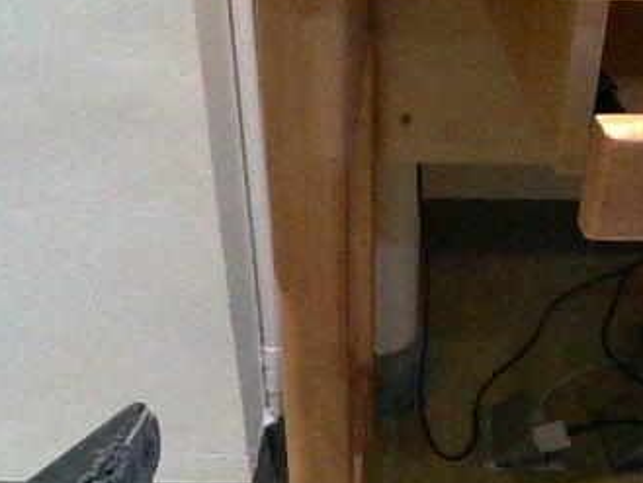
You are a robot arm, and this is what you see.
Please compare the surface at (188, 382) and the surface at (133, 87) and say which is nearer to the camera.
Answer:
the surface at (133, 87)
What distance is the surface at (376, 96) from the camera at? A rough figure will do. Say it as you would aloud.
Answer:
eight hundred fifty-eight millimetres
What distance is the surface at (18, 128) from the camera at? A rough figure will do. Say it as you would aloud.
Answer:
six hundred ninety millimetres
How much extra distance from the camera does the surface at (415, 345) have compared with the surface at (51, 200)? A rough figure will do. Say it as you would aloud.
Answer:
three hundred forty-seven millimetres
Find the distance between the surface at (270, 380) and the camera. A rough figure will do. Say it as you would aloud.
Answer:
eight hundred ninety-three millimetres
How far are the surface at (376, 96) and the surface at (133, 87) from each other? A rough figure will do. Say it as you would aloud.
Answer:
two hundred eighty-nine millimetres
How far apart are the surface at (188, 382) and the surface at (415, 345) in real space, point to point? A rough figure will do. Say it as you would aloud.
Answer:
three hundred sixty-five millimetres
